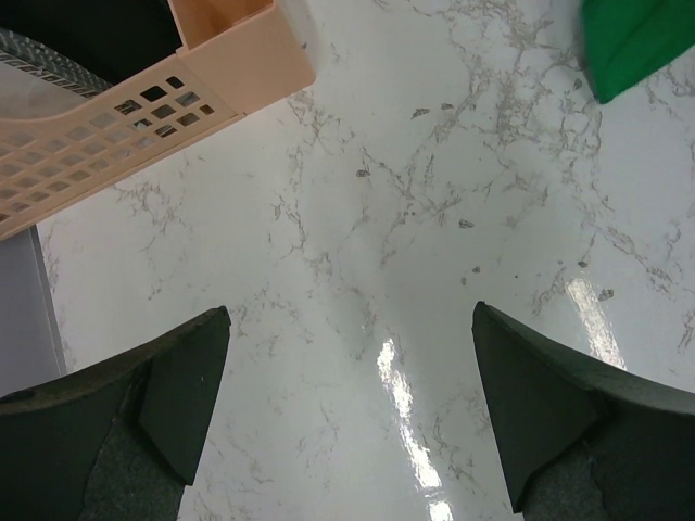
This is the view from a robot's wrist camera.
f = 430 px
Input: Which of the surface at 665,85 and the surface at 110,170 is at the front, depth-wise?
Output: surface at 665,85
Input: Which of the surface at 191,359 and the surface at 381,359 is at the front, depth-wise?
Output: surface at 191,359
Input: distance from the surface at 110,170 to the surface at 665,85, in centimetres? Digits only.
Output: 42.1
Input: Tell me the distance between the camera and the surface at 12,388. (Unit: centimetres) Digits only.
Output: 35.2
